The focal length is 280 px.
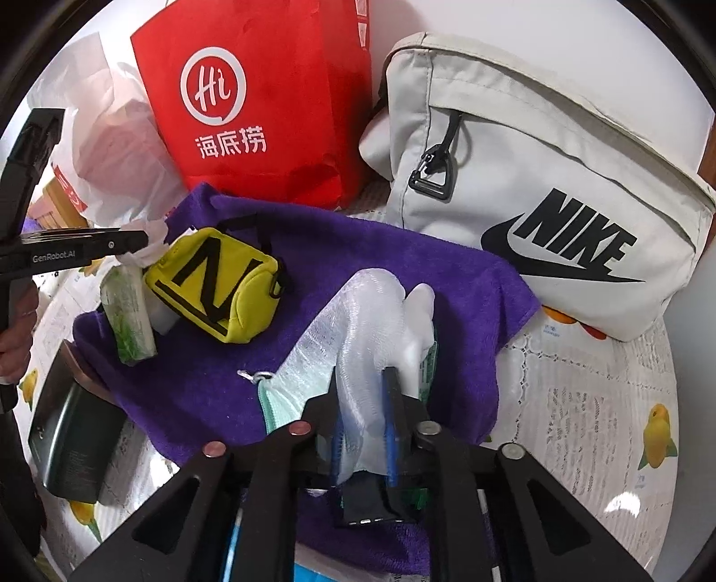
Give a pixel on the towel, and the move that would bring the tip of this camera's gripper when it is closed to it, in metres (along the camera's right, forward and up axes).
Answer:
(358, 250), offset (-0.006, 0.090, 0.080)

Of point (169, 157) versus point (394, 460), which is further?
point (169, 157)

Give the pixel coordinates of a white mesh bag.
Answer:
(353,323)

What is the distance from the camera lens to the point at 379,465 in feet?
0.348

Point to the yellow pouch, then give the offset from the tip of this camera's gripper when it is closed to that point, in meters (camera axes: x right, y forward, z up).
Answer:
[219,286], offset (-0.108, 0.056, 0.050)

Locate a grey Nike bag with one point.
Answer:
[537,201]

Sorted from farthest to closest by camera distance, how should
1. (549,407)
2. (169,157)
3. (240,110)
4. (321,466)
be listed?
(169,157)
(240,110)
(549,407)
(321,466)

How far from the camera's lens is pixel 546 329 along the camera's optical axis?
0.620 feet

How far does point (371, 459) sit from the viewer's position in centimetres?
10.3

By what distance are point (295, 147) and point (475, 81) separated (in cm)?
15.6

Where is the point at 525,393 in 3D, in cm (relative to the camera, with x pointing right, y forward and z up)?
(11.3, 16.2, -6.2)

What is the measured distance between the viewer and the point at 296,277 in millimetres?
221

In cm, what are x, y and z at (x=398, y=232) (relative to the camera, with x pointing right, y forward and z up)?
(2.6, 20.3, 5.4)

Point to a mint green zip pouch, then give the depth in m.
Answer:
(278,403), 0.145 m

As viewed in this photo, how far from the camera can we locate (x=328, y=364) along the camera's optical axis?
0.424 feet

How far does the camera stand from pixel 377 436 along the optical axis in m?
0.098

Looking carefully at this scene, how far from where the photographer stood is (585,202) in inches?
4.96

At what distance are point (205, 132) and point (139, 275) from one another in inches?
6.27

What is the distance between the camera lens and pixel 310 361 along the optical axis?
13.5 cm

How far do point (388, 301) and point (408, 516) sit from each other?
0.108 m

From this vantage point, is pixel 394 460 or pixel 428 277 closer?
pixel 394 460

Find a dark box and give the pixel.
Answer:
(72,447)

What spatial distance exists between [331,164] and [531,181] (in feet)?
0.541
